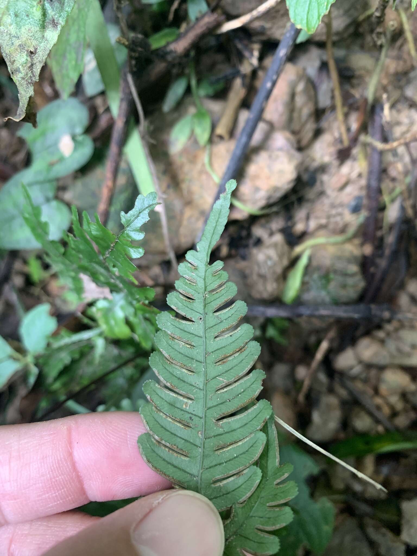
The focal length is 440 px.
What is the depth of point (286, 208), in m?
0.163
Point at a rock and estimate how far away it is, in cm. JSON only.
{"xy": [202, 186], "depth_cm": 15.6}
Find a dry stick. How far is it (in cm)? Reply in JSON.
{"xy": [257, 111], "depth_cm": 13.5}
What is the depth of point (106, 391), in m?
0.152
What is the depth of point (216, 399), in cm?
9.2
